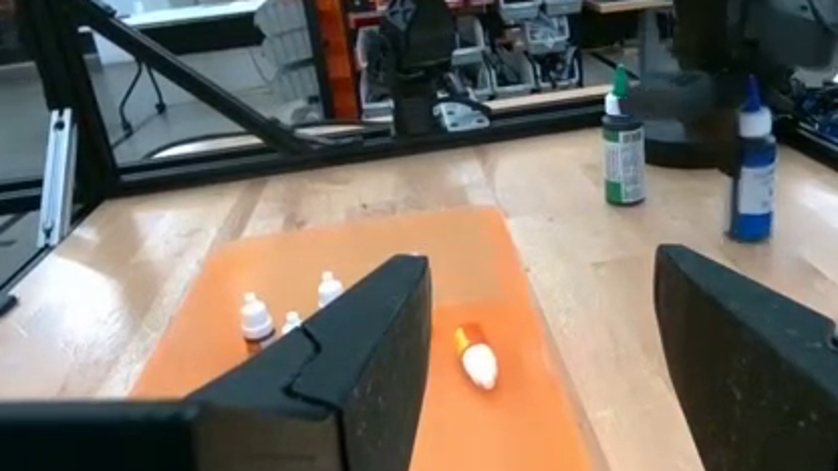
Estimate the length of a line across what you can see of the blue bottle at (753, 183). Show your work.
Physical size ≈ 11.1 cm
Opposite edges: (749, 243), (760, 96)
Apparent size = sqrt((760 - 749)^2 + (243 - 96)^2) = 147 px
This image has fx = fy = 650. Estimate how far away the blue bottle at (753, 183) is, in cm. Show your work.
Depth = focal length * physical size / apparent size = 650 * 11.1 / 147 = 49.1 cm
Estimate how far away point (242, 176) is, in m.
0.748
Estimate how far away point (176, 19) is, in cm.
462.5
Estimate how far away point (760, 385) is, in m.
0.074
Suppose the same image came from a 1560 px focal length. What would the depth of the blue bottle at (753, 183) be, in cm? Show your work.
Depth = focal length * physical size / apparent size = 1560 * 11.1 / 147 = 117.8 cm
